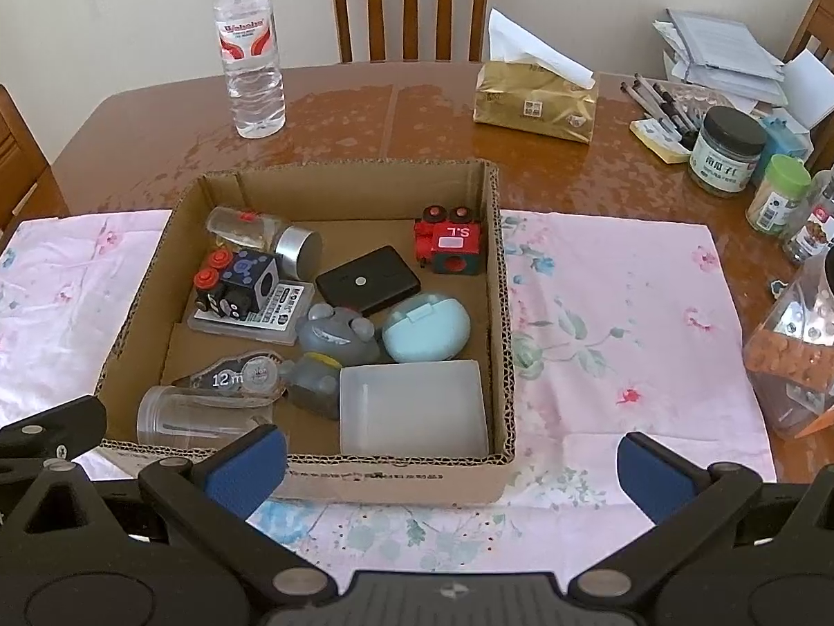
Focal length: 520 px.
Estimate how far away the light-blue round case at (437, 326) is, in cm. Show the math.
Real size: about 5.8 cm
Opposite edges: (383, 330), (469, 324)
Size in the image = sqrt((469 - 383)^2 + (330 - 324)^2) = 86 px
Depth = focal length * real size / size in the image = 520 * 5.8 / 86 = 35.1 cm
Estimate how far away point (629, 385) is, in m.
0.359
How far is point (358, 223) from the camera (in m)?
0.436
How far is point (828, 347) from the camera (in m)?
0.290
